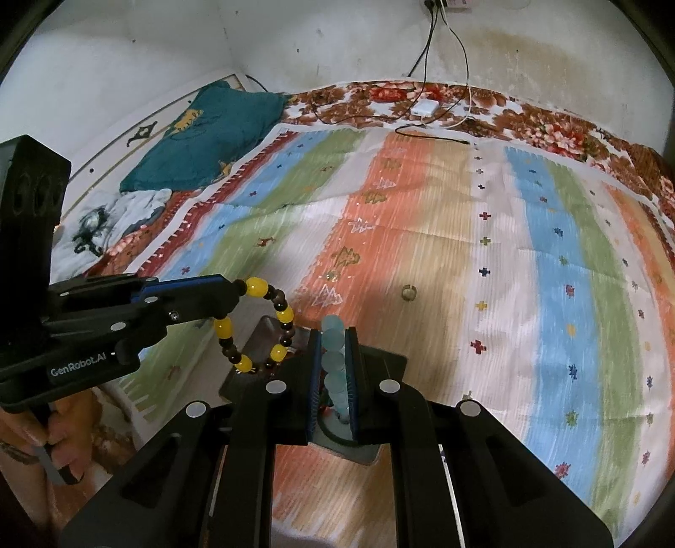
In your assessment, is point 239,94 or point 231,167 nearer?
point 231,167

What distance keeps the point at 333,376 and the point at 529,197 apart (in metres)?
0.495

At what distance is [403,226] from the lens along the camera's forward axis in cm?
37.9

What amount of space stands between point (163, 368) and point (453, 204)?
1.645 feet

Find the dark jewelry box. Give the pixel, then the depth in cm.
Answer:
[253, 350], 22.7 cm

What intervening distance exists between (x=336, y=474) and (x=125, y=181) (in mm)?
931

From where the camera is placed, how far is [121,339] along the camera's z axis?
0.067 m

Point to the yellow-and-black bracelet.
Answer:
(257,329)

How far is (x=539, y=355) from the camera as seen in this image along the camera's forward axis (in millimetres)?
217

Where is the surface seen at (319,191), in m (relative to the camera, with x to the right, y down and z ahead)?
(-0.033, -0.161, 0.473)

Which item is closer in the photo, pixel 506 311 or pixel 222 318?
pixel 222 318

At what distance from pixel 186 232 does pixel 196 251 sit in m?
0.090

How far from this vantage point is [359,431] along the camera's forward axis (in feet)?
0.215

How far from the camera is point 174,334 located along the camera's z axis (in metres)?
0.309

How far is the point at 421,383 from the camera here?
233 millimetres

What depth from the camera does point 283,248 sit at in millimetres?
391

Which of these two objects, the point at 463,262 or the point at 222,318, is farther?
the point at 463,262

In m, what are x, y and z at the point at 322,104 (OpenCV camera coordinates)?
(-0.050, -0.636, 0.809)

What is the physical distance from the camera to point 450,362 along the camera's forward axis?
0.238 meters
